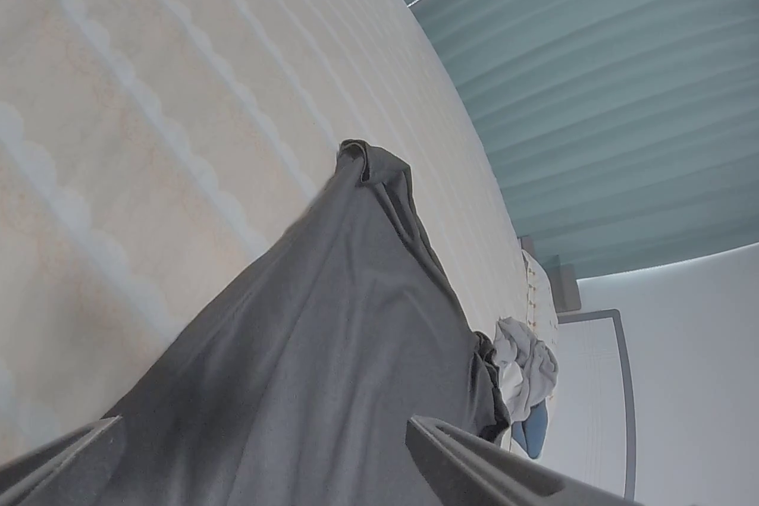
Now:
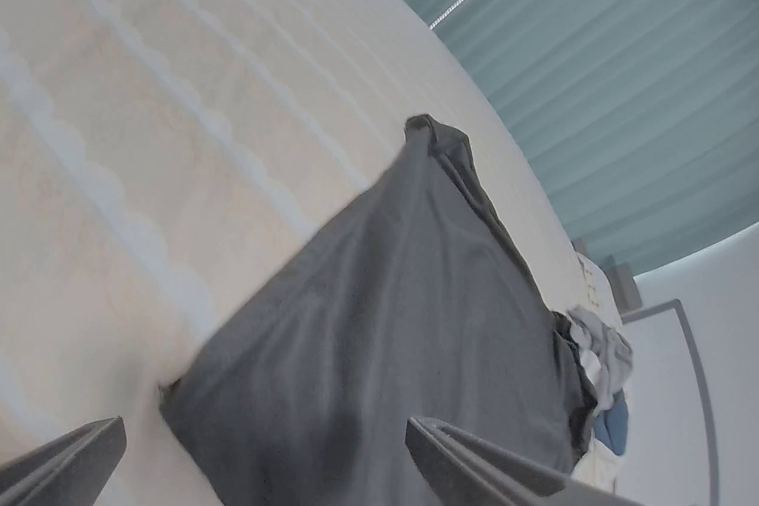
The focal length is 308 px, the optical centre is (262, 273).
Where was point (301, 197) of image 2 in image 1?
[175, 283]
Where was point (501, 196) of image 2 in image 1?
[444, 212]
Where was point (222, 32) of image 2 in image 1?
[113, 50]
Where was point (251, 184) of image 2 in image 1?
[114, 281]
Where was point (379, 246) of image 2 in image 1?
[261, 331]
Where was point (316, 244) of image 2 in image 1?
[183, 342]
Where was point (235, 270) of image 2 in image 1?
[92, 385]
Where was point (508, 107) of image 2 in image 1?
[478, 97]
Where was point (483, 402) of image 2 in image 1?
[370, 453]
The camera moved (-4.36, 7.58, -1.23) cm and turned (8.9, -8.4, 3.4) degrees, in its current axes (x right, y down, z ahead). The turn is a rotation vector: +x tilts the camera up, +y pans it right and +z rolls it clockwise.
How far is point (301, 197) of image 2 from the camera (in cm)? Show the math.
Same point in image 1: (175, 283)
Lens distortion: small
With the camera's turn undone = (175, 283) rotated by (-8.9, 8.4, -3.4) degrees = (223, 334)
Shift in y = 334 - 197 = 137 px
Pixels from centre = 334 - 273 = 61 px
Depth = (focal length * move down - pixels from centre * move ahead) / shift = (308 * 7.58 - 61 * (-1.23)) / 137 = (2334.64 - (-75.03)) / 137 = 2409.67 / 137 = 17.6 cm
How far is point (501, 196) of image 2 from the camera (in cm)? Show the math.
Same point in image 1: (444, 212)
Lens distortion: too large to triangulate
Depth by eye ≈ 42.0 cm
